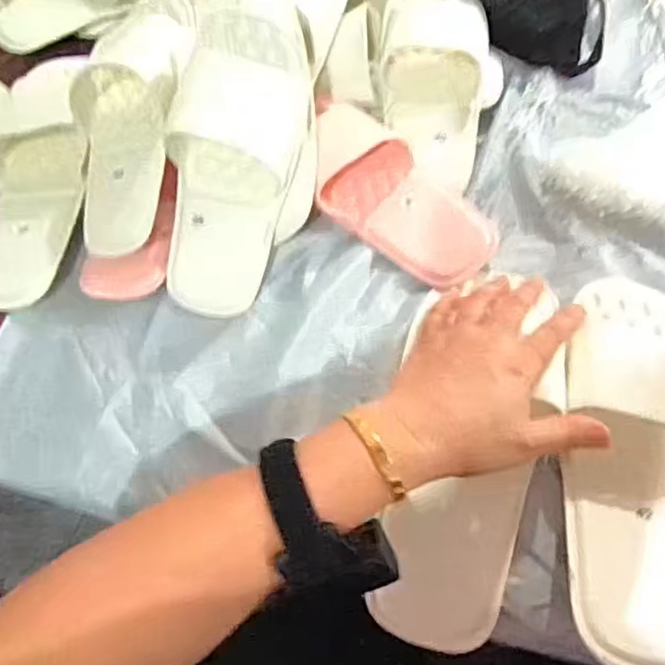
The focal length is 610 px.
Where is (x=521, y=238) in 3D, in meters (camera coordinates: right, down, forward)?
(0.160, -0.079, 0.511)

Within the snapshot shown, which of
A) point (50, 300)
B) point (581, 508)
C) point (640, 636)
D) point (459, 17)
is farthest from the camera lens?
point (459, 17)

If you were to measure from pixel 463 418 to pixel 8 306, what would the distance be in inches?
15.54

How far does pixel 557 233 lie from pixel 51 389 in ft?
1.426

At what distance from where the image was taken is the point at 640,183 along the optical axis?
50.7 cm

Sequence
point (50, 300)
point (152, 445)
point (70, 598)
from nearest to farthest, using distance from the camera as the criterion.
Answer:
1. point (70, 598)
2. point (152, 445)
3. point (50, 300)

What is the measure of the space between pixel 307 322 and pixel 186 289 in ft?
0.341

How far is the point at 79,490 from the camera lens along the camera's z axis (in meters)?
0.449

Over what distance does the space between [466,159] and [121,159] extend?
296 mm

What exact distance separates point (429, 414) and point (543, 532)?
159 millimetres

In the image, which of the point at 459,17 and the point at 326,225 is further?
the point at 459,17

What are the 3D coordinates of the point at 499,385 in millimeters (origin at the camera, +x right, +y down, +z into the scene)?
(92, 29, 337)

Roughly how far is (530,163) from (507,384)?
0.919 feet

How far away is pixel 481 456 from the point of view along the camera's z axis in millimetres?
328

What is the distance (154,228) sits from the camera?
0.495 metres

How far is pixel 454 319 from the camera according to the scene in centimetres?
38.2

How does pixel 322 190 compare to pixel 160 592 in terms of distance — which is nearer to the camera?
pixel 160 592

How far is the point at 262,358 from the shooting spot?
480mm

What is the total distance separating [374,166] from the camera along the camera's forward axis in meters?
0.529

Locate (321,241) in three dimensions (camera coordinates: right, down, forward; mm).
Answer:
(-9, -78, 516)

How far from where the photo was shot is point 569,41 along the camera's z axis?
582 mm

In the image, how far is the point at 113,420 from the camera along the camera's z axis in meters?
0.470

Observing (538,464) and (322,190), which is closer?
(538,464)
